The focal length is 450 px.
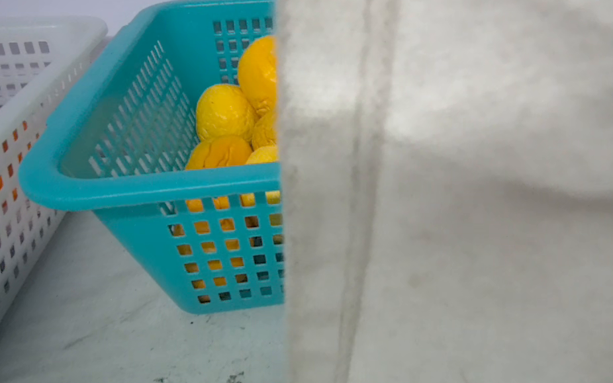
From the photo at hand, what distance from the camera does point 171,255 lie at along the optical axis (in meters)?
0.203

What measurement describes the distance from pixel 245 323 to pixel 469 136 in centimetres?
20.2

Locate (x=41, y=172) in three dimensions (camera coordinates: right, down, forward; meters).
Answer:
(-0.098, -0.007, 0.177)

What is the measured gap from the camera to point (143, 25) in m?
0.322

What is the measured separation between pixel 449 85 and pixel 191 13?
34.4cm

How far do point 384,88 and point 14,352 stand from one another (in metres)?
0.254

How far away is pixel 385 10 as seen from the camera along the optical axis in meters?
0.060

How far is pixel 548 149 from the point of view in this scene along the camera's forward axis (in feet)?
0.215

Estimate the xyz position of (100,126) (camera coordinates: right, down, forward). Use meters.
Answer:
(-0.098, -0.030, 0.226)

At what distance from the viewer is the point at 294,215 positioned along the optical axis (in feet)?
0.258

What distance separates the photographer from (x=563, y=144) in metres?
0.065

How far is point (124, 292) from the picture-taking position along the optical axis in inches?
10.58

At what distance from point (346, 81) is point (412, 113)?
0.036ft

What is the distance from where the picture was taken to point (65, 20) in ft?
1.133

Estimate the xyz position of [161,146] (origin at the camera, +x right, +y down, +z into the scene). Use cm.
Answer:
(-9.0, -2.7, 29.4)

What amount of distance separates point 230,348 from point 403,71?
20.1 cm

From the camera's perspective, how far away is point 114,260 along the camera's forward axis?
0.945ft
